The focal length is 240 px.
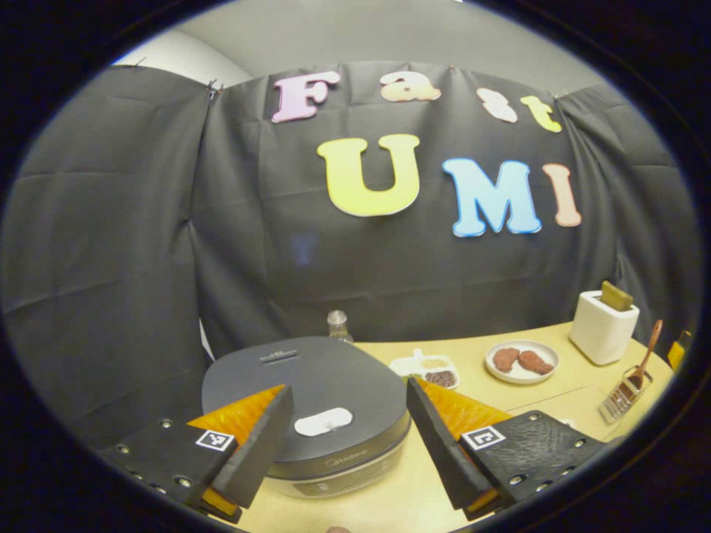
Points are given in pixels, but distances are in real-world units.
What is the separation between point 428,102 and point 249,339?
1315 millimetres

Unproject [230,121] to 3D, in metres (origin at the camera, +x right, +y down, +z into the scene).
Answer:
(-0.557, -0.754, 0.765)

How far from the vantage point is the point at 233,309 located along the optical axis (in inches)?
30.50

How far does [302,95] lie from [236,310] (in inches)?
42.88

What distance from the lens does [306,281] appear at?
2.591 ft

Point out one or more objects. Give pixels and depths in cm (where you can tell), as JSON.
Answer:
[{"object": "pale button", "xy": [323, 422]}, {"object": "white toaster", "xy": [603, 326]}, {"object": "small bottle", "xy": [338, 324], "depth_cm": 51.5}, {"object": "wire chopstick holder", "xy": [623, 385]}, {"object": "white plate", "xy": [521, 361], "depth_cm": 45.7}, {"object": "tabletop", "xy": [526, 396], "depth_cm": 33.7}]

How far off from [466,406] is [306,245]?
2.426 feet

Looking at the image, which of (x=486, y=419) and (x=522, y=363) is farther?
(x=522, y=363)

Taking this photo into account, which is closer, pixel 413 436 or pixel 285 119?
pixel 413 436

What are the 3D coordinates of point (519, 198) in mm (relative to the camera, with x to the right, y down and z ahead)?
(640, -306, 721)

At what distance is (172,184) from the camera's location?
2.092 feet

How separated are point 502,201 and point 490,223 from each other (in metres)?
0.116

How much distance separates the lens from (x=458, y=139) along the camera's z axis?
727mm

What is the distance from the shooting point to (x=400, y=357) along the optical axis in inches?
25.50

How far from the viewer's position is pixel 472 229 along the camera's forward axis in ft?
2.463

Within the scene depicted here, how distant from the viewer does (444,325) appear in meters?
0.793

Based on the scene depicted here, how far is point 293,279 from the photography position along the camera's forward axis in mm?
790

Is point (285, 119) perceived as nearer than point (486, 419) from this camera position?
No
